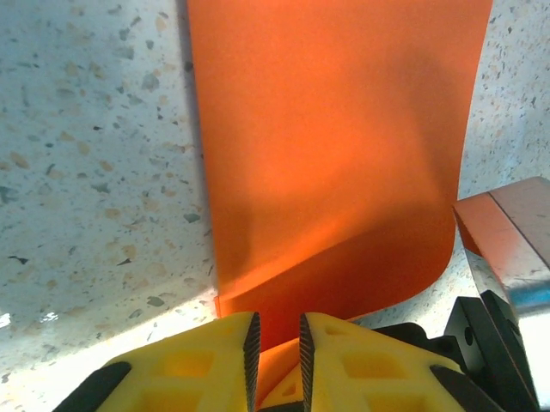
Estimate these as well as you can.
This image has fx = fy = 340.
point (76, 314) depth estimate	3 in.
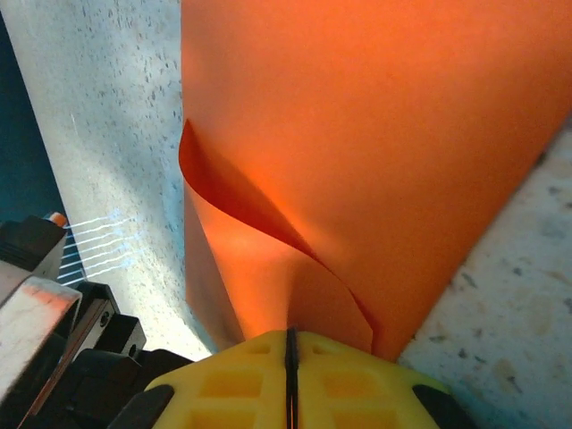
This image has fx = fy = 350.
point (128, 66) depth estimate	6 in.
